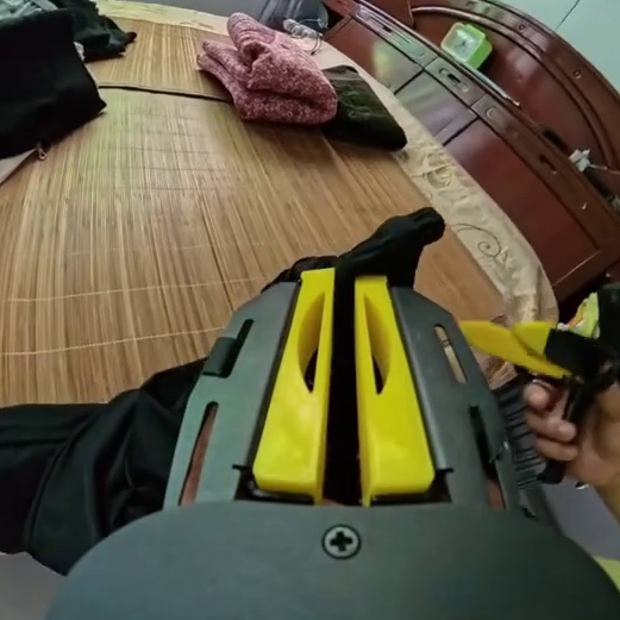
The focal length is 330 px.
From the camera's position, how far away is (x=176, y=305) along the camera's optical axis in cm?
38.6

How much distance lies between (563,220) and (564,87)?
1.672 feet

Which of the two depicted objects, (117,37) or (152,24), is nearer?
(117,37)

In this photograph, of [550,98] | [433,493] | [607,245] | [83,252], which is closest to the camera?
[433,493]

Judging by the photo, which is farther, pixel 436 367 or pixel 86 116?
pixel 86 116

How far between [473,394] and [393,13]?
75.35 inches

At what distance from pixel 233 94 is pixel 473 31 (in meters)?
1.023

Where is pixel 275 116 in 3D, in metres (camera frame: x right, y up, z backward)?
(-0.089, 0.450, -0.700)

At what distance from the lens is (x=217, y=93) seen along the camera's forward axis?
2.292 ft

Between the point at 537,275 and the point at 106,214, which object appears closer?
the point at 106,214

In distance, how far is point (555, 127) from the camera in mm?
794

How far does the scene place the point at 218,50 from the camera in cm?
65.6

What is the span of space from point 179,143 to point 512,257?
2.671ft

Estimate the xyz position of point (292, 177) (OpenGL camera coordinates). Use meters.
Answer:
(-0.039, 0.263, -0.638)

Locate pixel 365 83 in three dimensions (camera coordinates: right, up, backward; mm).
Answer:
(181, 776, -975)

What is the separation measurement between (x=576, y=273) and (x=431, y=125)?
685mm

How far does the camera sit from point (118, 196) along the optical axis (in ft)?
1.428

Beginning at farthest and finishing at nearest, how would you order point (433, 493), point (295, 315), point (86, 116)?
point (86, 116) > point (295, 315) > point (433, 493)

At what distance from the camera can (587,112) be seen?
69.4 centimetres

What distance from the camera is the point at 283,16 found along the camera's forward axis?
5.663ft

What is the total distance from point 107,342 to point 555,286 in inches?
37.75

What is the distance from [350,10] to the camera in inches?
51.71

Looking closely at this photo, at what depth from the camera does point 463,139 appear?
0.916 metres
